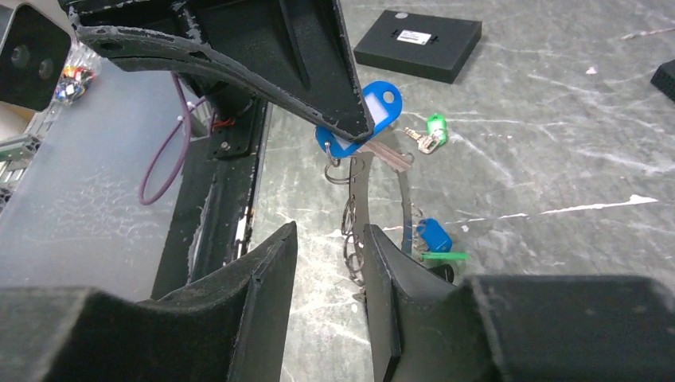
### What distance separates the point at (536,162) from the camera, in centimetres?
37.8 centimetres

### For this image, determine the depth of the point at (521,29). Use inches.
19.0 inches

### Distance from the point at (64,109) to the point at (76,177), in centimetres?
24.5 centimetres

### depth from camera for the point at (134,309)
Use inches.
1.5 inches

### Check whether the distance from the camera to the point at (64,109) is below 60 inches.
Yes

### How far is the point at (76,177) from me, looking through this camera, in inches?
23.7 inches

